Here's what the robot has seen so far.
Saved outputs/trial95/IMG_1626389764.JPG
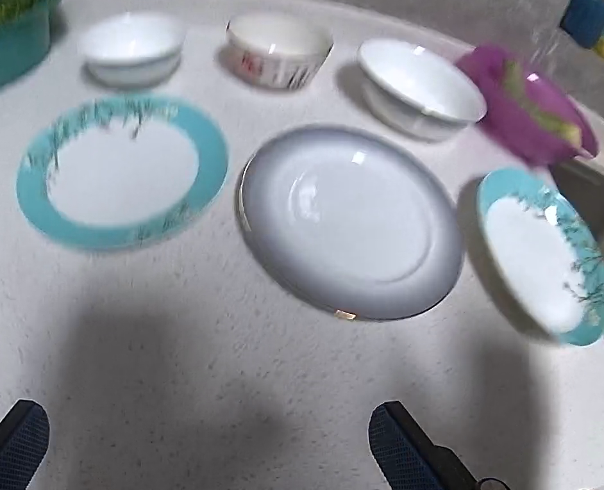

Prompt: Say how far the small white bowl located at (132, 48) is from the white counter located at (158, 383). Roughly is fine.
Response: Close to 416 mm.

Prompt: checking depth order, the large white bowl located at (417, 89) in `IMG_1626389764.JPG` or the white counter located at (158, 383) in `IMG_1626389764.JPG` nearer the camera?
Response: That's the white counter.

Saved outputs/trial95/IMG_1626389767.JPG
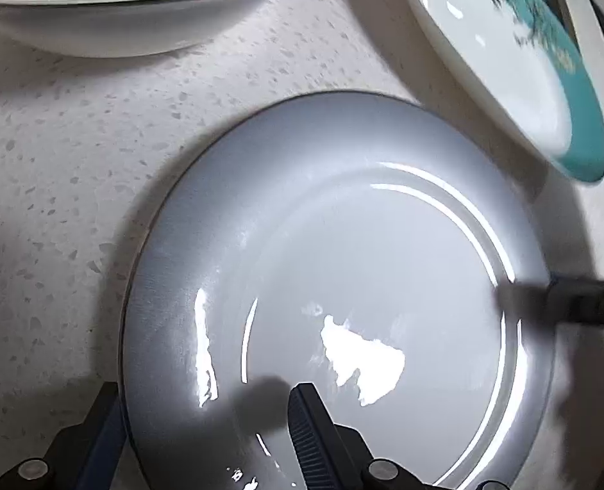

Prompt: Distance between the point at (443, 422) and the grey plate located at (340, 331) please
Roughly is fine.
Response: Around 82 mm.

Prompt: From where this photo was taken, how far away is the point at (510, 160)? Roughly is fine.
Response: Close to 254 mm.

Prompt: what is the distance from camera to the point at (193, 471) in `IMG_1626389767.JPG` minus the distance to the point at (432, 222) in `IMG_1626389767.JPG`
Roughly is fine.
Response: My estimate is -73 mm.

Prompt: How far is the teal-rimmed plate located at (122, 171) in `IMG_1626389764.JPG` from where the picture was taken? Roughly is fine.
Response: Around 366 mm.

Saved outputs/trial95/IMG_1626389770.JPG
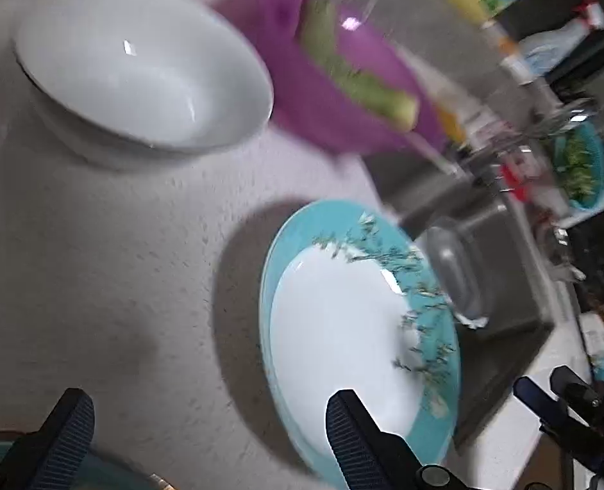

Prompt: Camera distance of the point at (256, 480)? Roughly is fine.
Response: The point at (256, 480) sits about 221 mm away.

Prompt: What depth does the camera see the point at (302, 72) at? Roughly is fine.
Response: It's roughly 324 mm from the lens.

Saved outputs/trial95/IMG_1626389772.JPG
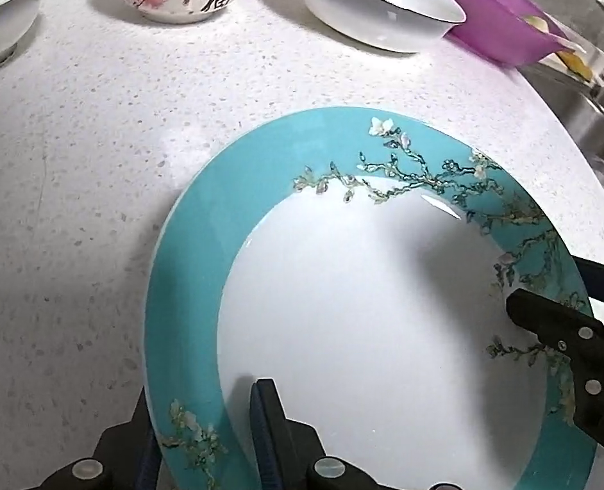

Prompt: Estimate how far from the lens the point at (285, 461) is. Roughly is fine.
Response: Estimated at 81 mm.

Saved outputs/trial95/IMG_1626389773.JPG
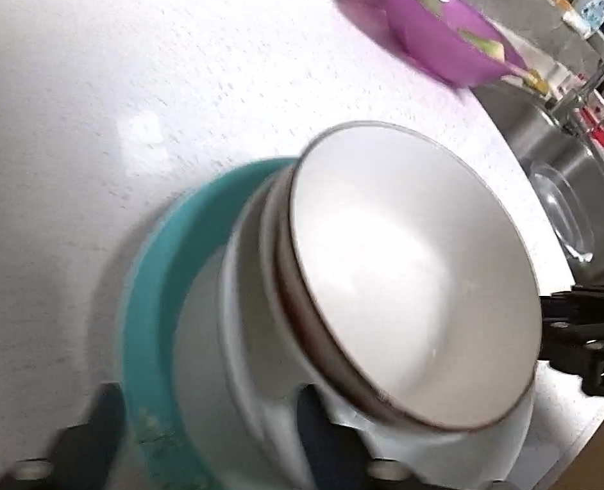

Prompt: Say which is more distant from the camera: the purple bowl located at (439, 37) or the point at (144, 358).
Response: The purple bowl located at (439, 37) lies farther out.

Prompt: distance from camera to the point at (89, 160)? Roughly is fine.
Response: About 182 mm from the camera.

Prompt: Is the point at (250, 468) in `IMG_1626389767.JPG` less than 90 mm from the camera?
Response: nope

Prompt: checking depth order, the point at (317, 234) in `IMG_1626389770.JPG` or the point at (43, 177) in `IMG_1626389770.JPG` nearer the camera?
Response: That's the point at (43, 177) in `IMG_1626389770.JPG`.

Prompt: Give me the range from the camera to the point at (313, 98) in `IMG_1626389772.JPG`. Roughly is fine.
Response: About 265 mm.

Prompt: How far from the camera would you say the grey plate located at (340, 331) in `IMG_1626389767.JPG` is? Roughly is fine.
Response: The grey plate located at (340, 331) in `IMG_1626389767.JPG` sits about 175 mm away.

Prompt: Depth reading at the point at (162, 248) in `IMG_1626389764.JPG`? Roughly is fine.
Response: Roughly 337 mm from the viewpoint.

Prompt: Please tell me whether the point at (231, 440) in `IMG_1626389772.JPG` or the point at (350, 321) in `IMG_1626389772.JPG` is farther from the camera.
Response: I'd go with the point at (350, 321) in `IMG_1626389772.JPG`.

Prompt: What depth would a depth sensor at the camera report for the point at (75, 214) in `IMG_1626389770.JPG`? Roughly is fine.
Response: It's about 214 mm away.

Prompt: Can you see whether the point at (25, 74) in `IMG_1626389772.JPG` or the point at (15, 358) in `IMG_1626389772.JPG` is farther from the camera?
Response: The point at (25, 74) in `IMG_1626389772.JPG` is more distant.

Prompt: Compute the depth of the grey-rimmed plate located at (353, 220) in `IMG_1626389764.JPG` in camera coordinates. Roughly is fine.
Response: About 388 mm.

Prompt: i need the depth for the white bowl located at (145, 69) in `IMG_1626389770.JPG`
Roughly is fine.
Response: Roughly 298 mm from the viewpoint.

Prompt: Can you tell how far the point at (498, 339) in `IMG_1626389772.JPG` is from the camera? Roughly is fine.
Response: Roughly 184 mm.

